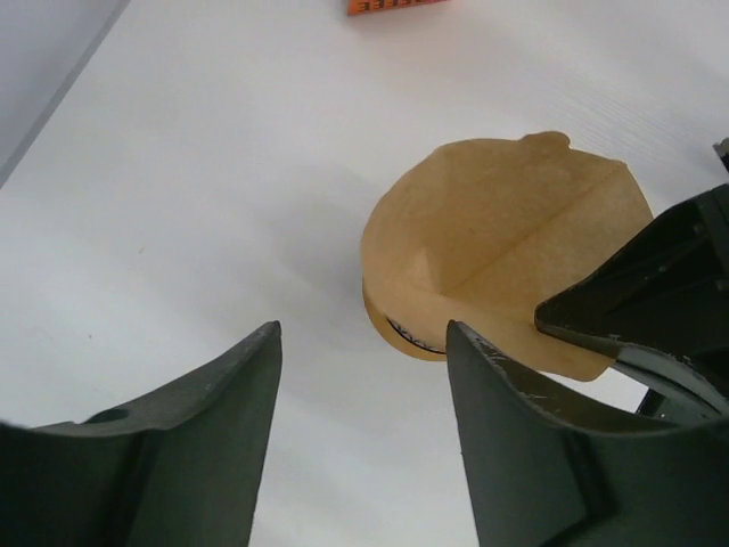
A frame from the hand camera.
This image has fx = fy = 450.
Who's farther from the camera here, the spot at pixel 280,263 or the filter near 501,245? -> spot at pixel 280,263
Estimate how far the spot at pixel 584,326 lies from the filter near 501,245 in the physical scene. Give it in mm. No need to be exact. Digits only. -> 56
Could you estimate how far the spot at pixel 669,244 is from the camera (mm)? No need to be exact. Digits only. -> 161
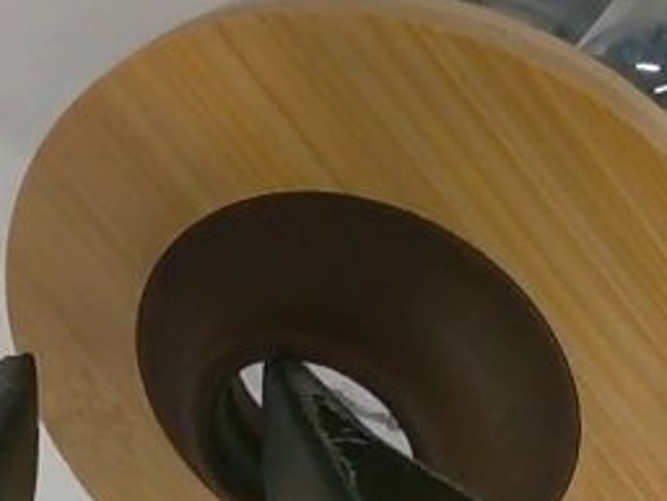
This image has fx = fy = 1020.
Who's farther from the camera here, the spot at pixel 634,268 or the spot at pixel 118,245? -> spot at pixel 118,245
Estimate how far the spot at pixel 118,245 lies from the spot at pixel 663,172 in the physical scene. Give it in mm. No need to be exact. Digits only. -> 78
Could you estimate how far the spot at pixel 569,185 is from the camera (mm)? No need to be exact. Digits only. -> 129
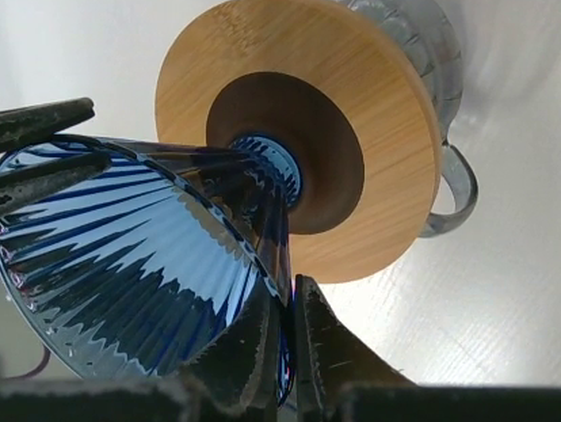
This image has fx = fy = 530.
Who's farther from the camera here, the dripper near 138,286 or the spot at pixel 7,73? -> spot at pixel 7,73
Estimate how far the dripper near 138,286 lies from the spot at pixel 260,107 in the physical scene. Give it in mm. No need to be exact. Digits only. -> 79
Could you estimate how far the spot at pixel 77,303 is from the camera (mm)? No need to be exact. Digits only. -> 183
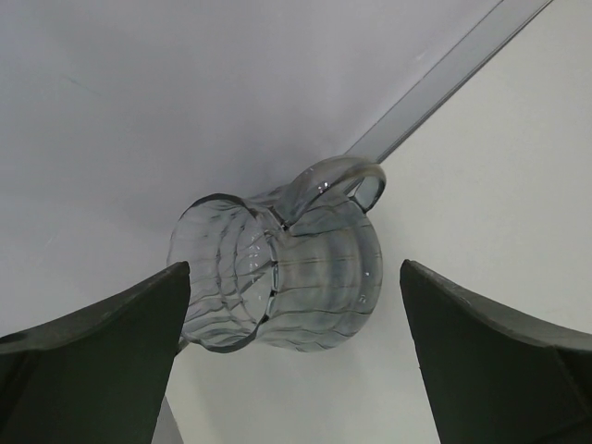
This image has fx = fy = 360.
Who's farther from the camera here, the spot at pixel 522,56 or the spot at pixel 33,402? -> spot at pixel 522,56
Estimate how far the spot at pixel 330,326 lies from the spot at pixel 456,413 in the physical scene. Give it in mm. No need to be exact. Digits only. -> 106
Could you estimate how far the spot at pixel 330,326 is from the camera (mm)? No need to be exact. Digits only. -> 201
